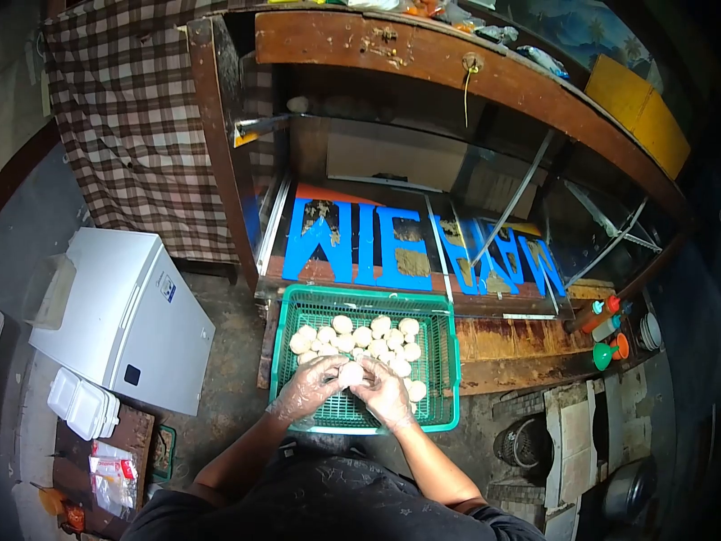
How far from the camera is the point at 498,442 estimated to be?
1.29 m

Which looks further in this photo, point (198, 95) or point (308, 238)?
point (308, 238)

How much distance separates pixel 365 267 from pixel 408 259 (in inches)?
4.26

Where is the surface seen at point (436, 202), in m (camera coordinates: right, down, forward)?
(0.234, -0.205, 0.811)

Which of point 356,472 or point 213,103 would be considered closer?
point 213,103

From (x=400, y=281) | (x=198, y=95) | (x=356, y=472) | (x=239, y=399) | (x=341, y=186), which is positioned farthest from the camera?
(x=239, y=399)

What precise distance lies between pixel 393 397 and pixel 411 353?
0.20 metres

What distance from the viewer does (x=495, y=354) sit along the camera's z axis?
69.5cm

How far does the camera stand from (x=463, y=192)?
800 millimetres

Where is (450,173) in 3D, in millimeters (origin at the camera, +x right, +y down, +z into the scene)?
(278, -291, 779)

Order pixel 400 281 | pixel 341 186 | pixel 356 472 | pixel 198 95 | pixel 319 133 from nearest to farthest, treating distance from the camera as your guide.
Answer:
1. pixel 198 95
2. pixel 356 472
3. pixel 400 281
4. pixel 319 133
5. pixel 341 186

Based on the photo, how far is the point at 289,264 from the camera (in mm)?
591

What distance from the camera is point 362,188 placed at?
0.82 m

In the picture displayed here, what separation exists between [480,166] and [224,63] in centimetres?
73.0

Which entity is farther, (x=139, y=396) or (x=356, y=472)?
(x=139, y=396)

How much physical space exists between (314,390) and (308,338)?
0.557ft

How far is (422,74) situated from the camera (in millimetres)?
255

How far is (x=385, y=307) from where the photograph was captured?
22.48 inches

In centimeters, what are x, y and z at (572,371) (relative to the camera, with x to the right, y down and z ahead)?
(72.2, 33.5, 68.5)

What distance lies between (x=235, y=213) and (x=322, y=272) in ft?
0.79

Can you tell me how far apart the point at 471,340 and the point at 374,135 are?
626 mm

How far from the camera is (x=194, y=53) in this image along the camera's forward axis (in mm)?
192

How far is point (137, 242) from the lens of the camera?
747mm
